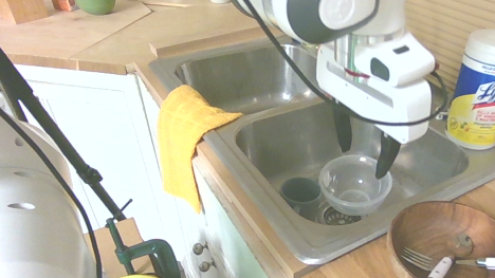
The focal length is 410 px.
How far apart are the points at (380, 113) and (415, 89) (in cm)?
6.4
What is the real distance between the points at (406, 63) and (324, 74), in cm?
17.0
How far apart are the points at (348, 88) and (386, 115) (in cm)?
7.8
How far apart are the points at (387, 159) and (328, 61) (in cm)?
16.2
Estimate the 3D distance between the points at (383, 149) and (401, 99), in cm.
10.6
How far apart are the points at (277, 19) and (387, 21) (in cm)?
13.0
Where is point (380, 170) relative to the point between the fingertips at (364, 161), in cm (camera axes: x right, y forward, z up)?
1.6, -4.8, -1.4
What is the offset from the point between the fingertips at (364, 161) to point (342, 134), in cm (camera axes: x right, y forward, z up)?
-3.4, 0.4, 4.1
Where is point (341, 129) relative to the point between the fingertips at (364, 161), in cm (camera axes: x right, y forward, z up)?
-3.6, 0.1, 4.9
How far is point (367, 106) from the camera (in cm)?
54.3
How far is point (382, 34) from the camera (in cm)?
46.8
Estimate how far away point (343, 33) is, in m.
0.419
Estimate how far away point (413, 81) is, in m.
0.476
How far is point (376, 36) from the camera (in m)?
0.469
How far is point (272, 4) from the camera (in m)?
0.409
